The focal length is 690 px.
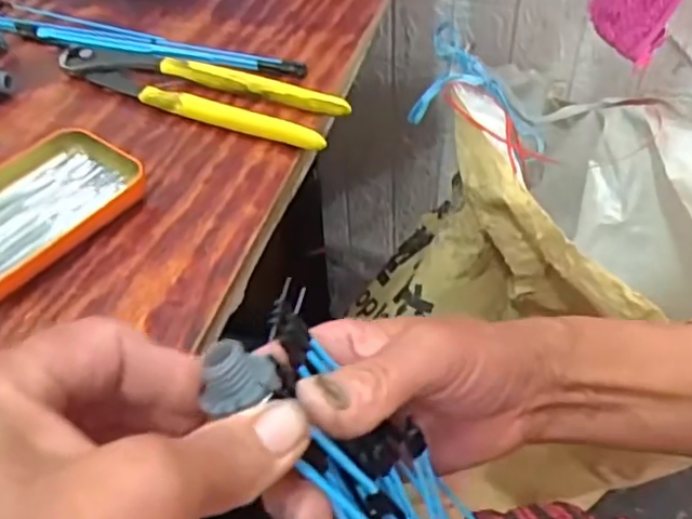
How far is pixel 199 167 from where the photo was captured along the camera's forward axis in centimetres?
42.8

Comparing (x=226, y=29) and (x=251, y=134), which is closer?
(x=251, y=134)

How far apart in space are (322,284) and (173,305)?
80.2 cm

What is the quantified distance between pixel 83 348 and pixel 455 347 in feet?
0.43

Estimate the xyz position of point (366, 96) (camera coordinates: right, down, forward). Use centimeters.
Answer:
(2.8, -23.1, 98.2)

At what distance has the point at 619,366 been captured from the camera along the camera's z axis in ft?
0.98

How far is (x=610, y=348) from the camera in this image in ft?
0.99

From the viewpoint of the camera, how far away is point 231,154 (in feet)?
1.42

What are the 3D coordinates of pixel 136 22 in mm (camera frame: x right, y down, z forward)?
(-167, -189, 551)

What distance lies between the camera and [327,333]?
276mm

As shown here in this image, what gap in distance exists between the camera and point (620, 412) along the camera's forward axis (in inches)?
11.95

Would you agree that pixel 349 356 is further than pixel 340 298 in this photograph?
No

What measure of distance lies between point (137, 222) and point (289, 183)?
3.57 inches

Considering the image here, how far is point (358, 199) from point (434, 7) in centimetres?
38.3

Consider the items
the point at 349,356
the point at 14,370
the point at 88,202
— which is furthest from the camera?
the point at 88,202

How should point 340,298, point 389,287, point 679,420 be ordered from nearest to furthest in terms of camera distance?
point 679,420
point 389,287
point 340,298

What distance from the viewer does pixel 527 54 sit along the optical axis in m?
0.89

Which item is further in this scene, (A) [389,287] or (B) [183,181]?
(A) [389,287]

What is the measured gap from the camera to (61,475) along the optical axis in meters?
0.15

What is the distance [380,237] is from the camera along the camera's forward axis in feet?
3.98

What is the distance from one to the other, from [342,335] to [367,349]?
0.01m

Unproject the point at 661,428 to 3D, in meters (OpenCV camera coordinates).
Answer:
(0.140, 0.075, 0.307)

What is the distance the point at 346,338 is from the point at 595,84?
0.75 m
